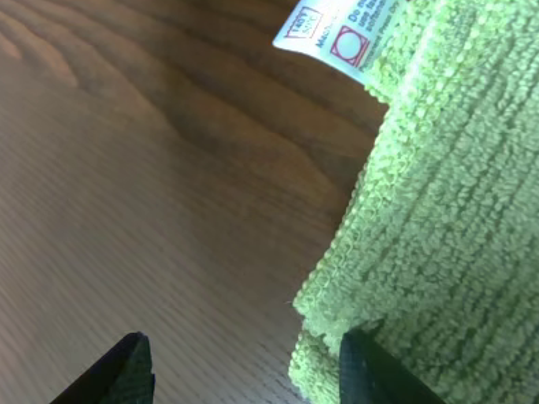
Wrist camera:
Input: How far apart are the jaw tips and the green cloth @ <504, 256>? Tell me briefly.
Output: I'd put it at 59 millimetres.
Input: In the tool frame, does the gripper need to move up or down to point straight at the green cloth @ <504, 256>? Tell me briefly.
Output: Shift up.
